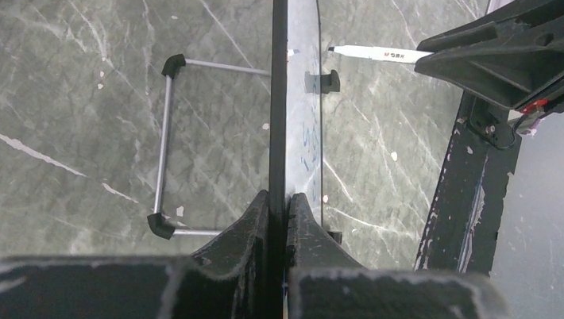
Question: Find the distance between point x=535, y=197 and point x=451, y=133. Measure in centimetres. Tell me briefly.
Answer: The real-world distance between point x=535, y=197 and point x=451, y=133 is approximately 18.1 centimeters.

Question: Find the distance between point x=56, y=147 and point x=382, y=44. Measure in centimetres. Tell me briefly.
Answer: The real-world distance between point x=56, y=147 and point x=382, y=44 is approximately 35.7 centimeters.

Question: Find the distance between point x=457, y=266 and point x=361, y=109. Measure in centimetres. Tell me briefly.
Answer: The real-world distance between point x=457, y=266 and point x=361, y=109 is approximately 22.0 centimeters.

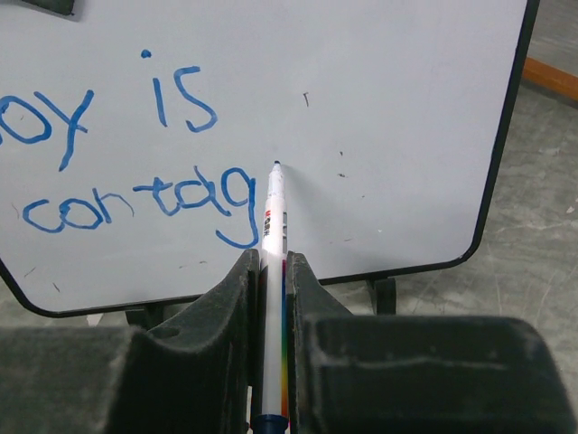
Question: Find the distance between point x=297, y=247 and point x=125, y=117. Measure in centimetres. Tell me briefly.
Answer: The real-world distance between point x=297, y=247 and point x=125, y=117 is approximately 11.8 centimeters.

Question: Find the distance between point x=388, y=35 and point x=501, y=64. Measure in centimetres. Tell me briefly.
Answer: The real-world distance between point x=388, y=35 and point x=501, y=64 is approximately 5.9 centimeters.

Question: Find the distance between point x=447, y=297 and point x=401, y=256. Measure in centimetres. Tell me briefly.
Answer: The real-world distance between point x=447, y=297 and point x=401, y=256 is approximately 5.8 centimeters.

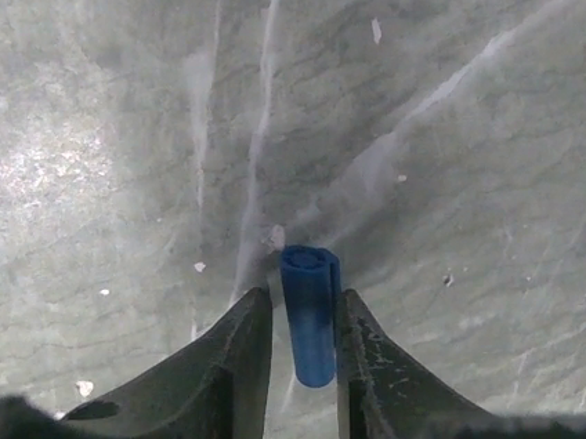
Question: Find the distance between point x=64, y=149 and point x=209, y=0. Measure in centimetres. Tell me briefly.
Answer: The real-world distance between point x=64, y=149 and point x=209, y=0 is approximately 4.2 centimeters.

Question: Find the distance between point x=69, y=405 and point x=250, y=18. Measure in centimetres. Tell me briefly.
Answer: The real-world distance between point x=69, y=405 and point x=250, y=18 is approximately 11.3 centimeters.

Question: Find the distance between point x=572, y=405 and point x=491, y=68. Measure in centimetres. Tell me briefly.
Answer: The real-world distance between point x=572, y=405 and point x=491, y=68 is approximately 13.2 centimeters.

